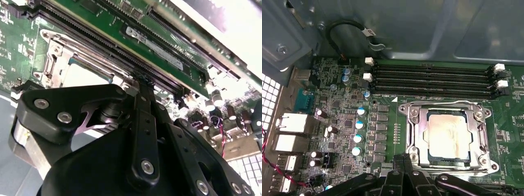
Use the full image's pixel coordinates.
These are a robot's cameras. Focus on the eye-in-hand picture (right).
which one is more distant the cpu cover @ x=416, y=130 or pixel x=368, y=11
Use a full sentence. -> From the camera's viewpoint, the farther of the cpu cover @ x=416, y=130 and pixel x=368, y=11 is the cpu cover @ x=416, y=130.
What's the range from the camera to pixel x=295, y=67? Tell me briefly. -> Along the camera's viewing axis, pixel x=295, y=67 is 16.7 cm out.
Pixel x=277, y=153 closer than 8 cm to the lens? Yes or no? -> No.
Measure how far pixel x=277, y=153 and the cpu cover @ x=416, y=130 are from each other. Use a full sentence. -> The 3D distance between pixel x=277, y=153 and the cpu cover @ x=416, y=130 comes to 13.3 cm.
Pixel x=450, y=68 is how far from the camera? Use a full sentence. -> From where the picture was taken, pixel x=450, y=68 is about 19.5 cm away.
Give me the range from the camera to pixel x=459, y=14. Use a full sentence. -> Seen from the camera, pixel x=459, y=14 lies at a depth of 13.6 cm.
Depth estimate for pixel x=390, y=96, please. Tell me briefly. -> The depth of pixel x=390, y=96 is 18.7 cm.
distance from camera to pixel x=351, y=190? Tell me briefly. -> Along the camera's viewing axis, pixel x=351, y=190 is 9.3 cm out.
